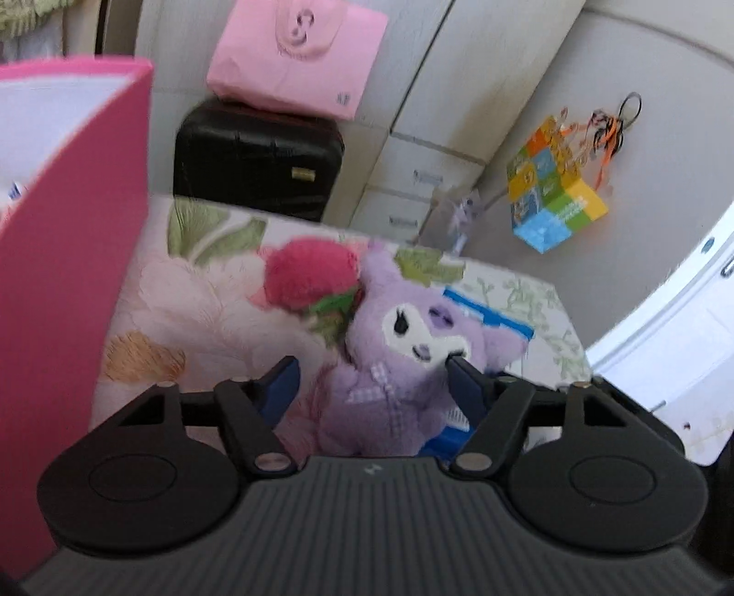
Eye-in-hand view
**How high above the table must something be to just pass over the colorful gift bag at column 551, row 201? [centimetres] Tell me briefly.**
It reaches 9.0cm.

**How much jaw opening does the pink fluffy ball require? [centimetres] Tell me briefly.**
That'd be about 3.5cm.

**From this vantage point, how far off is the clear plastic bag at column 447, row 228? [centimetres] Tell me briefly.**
101.5cm from the camera.

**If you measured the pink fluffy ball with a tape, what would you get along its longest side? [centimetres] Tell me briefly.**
My estimate is 5.2cm.

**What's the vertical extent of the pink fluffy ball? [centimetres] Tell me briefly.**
I'd say 4.9cm.

